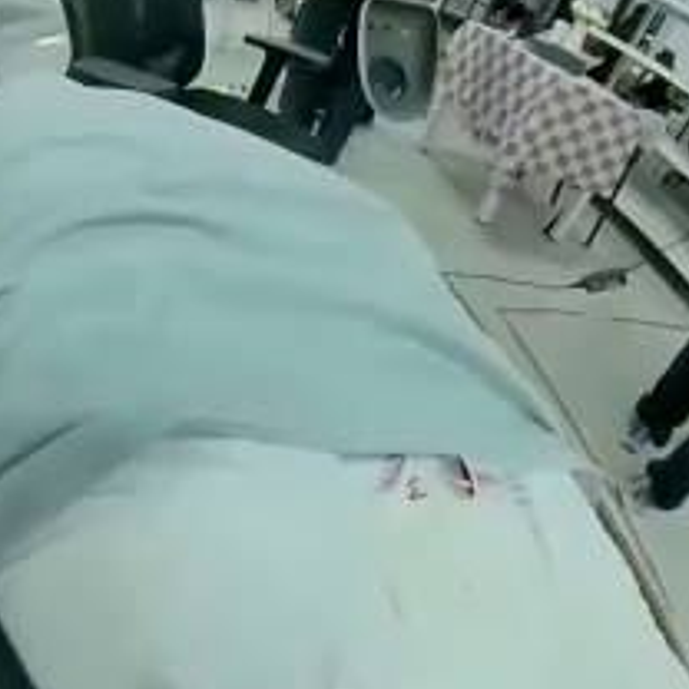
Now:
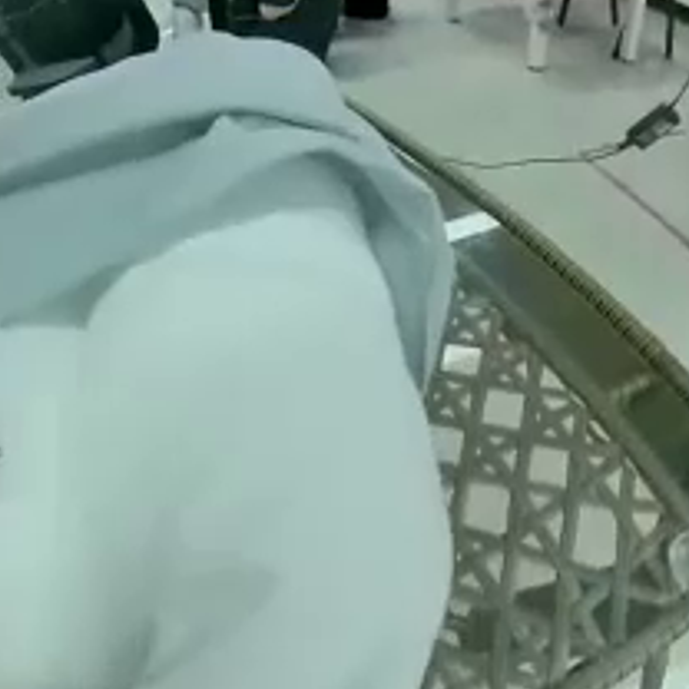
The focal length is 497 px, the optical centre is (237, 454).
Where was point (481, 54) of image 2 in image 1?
[438, 191]
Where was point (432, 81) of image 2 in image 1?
[390, 199]
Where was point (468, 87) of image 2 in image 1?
[419, 217]
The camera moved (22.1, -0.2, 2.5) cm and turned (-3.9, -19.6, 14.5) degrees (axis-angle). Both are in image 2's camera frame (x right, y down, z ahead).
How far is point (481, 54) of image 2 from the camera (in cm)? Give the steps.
In image 1: (438, 191)
Lens distortion: too large to triangulate
Depth: about 171.3 cm
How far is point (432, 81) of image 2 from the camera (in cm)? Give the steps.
In image 1: (390, 199)
Lens distortion: too large to triangulate
Depth: about 167.0 cm
